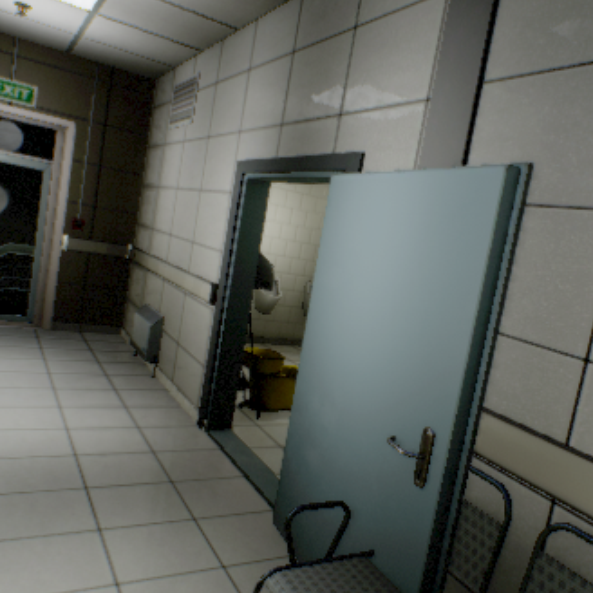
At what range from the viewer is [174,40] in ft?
19.0

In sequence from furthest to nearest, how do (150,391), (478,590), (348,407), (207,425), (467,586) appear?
(150,391) > (207,425) > (348,407) > (467,586) > (478,590)

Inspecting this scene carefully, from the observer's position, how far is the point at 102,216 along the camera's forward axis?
772 cm

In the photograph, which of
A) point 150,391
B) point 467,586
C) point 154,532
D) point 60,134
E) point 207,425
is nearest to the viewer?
point 467,586

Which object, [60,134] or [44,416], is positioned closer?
[44,416]

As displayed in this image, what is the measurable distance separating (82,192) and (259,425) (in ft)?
13.4

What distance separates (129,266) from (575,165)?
6809 mm

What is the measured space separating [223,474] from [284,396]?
1.48 m

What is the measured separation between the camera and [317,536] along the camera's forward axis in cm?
283

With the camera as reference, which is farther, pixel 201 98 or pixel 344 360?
pixel 201 98

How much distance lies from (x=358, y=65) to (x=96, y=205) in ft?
17.1

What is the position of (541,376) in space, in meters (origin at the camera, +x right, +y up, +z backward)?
(0.86, -0.28, -1.91)

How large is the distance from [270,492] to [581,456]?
97.1 inches

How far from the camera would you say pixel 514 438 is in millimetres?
1926

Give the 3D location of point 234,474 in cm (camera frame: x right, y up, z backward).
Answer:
(-41, -124, -406)

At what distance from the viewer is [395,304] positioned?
2.42 meters

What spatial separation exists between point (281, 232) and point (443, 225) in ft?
22.0

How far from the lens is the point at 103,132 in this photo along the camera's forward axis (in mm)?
7572

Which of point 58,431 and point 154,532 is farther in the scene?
point 58,431

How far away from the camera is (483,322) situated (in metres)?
1.93

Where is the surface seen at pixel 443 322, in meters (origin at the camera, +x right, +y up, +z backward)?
(0.55, -0.10, -2.09)

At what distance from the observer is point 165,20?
5.25 m

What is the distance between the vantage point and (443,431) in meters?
2.01
